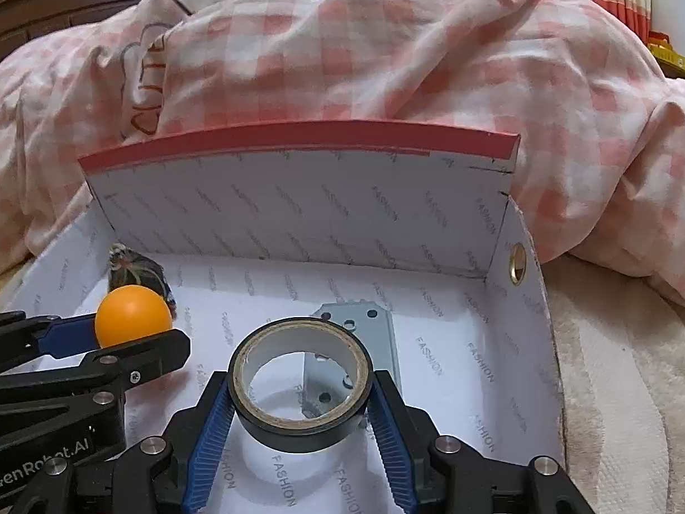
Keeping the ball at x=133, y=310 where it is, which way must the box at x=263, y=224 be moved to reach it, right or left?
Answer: left
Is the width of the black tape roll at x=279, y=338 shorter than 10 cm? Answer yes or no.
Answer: yes
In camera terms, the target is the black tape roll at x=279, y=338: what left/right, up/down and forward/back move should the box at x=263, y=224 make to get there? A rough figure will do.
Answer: right: 2 cm, down: 6 cm, back: 8 cm
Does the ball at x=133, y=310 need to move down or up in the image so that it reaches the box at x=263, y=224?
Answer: up
